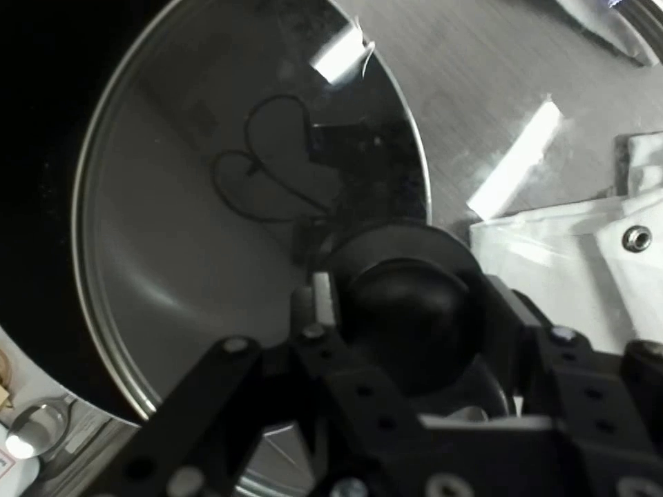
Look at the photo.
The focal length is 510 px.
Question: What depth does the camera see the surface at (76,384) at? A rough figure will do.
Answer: 29 cm, roughly.

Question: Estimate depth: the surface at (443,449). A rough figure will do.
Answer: The surface at (443,449) sits about 8 cm away.

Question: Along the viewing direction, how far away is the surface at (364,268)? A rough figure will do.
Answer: It's 16 cm away.

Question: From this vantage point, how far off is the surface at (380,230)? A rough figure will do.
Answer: Looks like 17 cm.

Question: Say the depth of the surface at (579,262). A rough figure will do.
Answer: Estimated at 31 cm.

